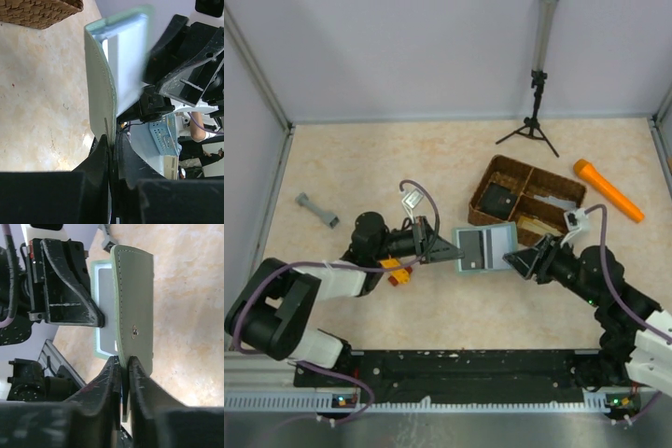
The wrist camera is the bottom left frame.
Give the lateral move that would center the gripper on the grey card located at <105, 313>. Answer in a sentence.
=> Seen from the wrist camera, the grey card located at <105, 313> is offset from the fingertips by 23 millimetres left.
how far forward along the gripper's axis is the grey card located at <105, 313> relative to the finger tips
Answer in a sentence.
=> Along the gripper's pointing direction, the grey card located at <105, 313> lies ahead of the fingertips by 81 millimetres.
